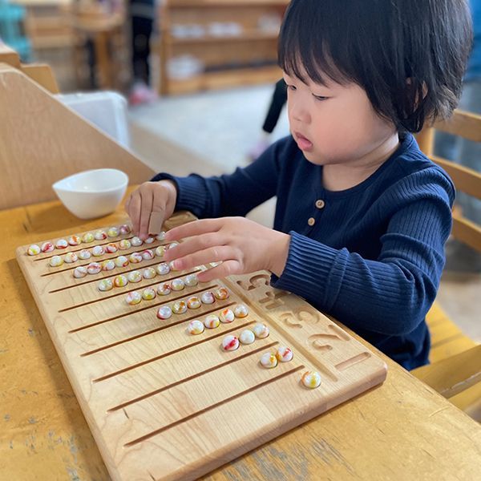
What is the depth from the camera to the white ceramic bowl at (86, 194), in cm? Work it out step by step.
Opposite edges: (55, 193), (128, 176)
Real size parallel to the image plane ≈ 13.2 cm
Apparent size = √((128 − 55)² + (193 − 176)²) = 75 px
Focal length ≈ 490 px
Distance from the camera = focal length × real size / apparent size = 490 × 13.2 / 75 = 86.2 cm
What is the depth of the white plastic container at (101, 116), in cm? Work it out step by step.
Opposite edges: (57, 95), (130, 148)
Real size parallel to the image plane ≈ 20.3 cm
Apparent size = √((130 − 57)² + (148 − 95)²) = 90 px
Distance from the camera = focal length × real size / apparent size = 490 × 20.3 / 90 = 110.5 cm
